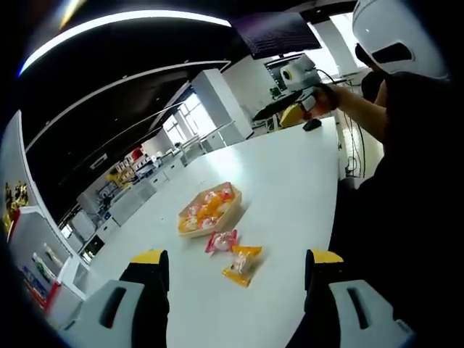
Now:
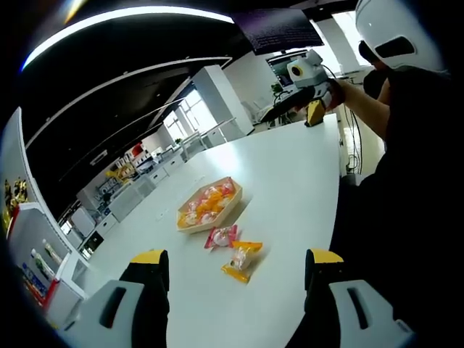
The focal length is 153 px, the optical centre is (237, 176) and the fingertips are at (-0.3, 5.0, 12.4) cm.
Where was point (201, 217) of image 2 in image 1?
[201, 222]
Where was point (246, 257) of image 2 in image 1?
[246, 261]
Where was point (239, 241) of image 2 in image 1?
[239, 246]
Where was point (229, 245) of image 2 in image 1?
[229, 249]
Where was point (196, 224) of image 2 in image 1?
[197, 229]
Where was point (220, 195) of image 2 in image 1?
[220, 200]
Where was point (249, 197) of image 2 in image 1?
[248, 202]
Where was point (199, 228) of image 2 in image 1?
[199, 233]
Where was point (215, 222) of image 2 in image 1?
[216, 227]
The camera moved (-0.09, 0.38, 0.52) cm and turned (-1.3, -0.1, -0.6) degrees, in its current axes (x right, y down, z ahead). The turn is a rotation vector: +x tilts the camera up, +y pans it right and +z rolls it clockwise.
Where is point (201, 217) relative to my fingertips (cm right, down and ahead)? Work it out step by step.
In image 1: (201, 222)
Lens distortion: small
With the camera's turn undone = (201, 222) rotated by (1.3, 0.1, 0.6) degrees = (201, 218)
Disparity in y = 218 - 217 = 1 px, too small to triangulate
Depth by eye ≈ 36.2 cm
Right of the camera ≈ -8.8 cm
Down from the camera ≈ 10.2 cm
From the fingertips = (right, down, depth) - fingertips = (-8.8, 10.2, 36.2) - (-0.3, 5.0, 12.4) = (-8.5, 5.2, 23.8) cm
Between the fingers? no
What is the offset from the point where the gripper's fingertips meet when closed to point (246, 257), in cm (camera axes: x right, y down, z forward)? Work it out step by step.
In image 1: (246, 261)
Lens distortion: too large to triangulate
Depth by eye ≈ 20.6 cm
Right of the camera ≈ 1.4 cm
Down from the camera ≈ 12.1 cm
From the fingertips = (right, down, depth) - fingertips = (1.4, 12.1, 20.6) - (-0.3, 5.0, 12.4) = (1.7, 7.1, 8.2) cm
Between the fingers? no
